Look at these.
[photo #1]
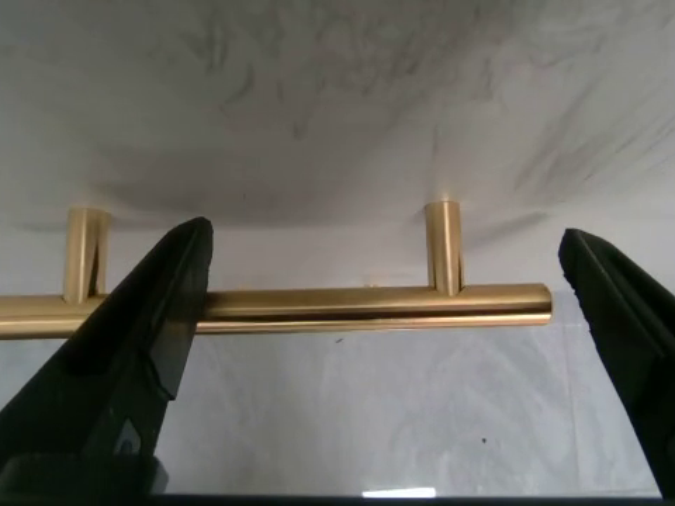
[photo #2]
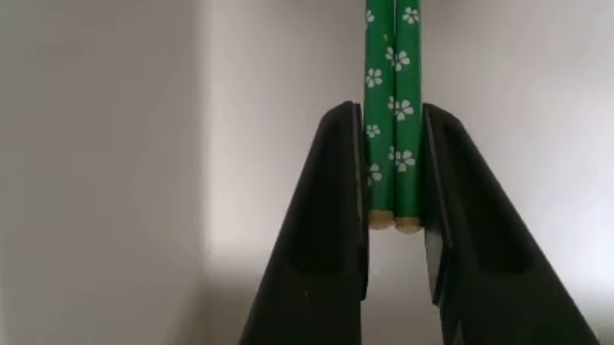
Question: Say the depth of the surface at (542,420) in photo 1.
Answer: 53.8 cm

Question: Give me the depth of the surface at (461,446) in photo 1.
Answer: 53.0 cm

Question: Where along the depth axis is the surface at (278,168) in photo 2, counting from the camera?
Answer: 25.2 cm

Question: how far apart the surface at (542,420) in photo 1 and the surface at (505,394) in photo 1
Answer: 5.4 cm

